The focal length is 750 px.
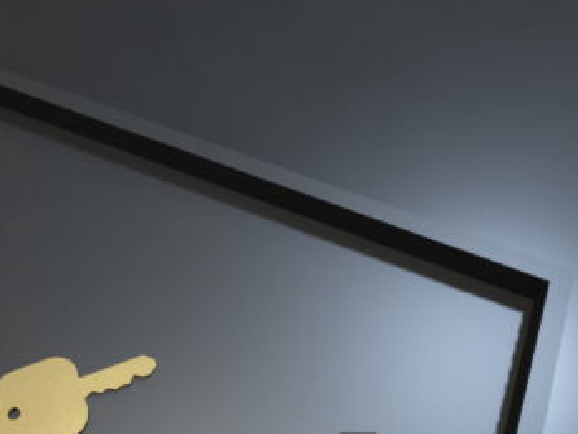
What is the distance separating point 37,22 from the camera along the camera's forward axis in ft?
1.08

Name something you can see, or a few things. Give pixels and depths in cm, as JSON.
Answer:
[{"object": "tray", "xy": [98, 274], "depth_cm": 26.6}, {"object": "key", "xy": [53, 401], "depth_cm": 23.9}]

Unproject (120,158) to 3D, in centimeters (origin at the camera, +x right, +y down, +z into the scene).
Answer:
(-6.7, -2.3, 29.3)

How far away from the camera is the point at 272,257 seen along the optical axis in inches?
10.83

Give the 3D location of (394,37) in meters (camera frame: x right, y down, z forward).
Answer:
(0.048, -0.081, 0.340)

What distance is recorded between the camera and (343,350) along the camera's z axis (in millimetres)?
259

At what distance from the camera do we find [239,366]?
0.25 meters

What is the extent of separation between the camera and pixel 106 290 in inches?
10.37

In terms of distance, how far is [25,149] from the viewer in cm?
29.1

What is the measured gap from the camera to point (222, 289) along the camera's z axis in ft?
0.88

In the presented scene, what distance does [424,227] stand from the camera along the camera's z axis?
10.55 inches
